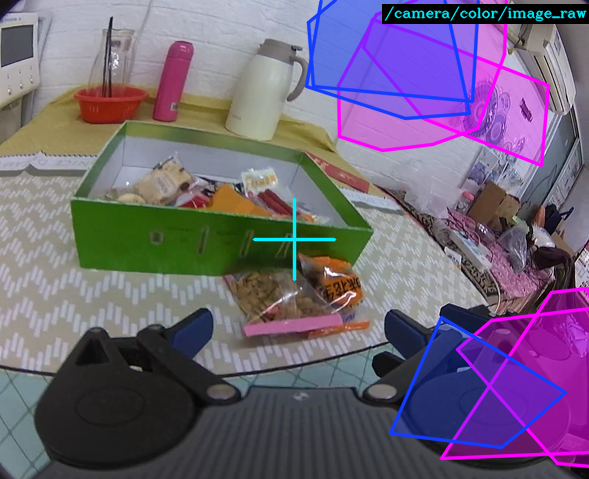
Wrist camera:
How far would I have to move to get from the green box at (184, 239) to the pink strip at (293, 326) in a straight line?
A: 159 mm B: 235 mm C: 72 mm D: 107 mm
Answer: D
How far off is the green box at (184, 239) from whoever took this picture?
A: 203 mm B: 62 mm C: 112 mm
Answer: A
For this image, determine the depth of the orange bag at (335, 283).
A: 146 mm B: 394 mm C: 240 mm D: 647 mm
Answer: C
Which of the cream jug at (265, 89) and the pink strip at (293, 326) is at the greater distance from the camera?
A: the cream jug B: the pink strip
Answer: A
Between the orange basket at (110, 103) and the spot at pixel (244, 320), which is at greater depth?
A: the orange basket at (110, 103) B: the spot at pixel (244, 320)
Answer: A
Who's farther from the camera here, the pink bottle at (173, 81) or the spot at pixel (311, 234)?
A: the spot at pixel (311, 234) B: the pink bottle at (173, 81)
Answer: B
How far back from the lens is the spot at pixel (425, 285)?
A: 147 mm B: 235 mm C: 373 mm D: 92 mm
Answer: C
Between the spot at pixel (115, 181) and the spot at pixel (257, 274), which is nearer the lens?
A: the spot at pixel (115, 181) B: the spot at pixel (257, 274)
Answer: B
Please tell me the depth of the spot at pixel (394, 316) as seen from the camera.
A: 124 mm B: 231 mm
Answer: A
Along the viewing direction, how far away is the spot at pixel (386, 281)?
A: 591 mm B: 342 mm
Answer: B
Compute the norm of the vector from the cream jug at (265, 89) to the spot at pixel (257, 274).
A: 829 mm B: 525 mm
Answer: B
